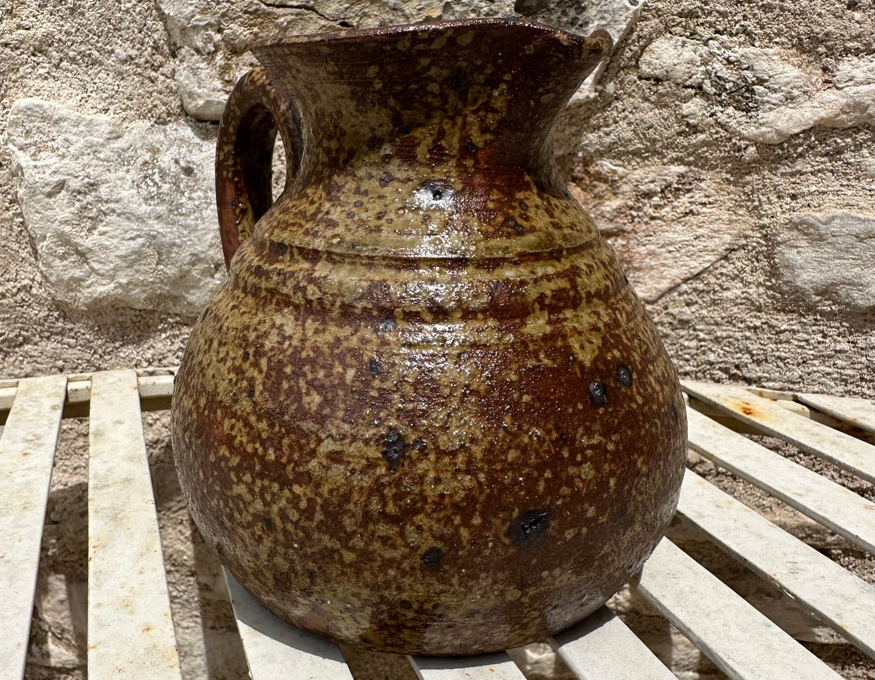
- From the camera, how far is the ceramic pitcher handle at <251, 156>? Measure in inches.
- 16.8 inches
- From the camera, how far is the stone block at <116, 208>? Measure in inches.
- 20.6 inches
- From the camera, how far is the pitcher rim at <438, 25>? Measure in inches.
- 13.1 inches
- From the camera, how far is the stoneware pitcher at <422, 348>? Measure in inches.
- 13.3 inches
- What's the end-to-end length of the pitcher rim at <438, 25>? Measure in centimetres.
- 9.8 centimetres
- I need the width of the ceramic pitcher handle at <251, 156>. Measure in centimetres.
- 2.9 centimetres
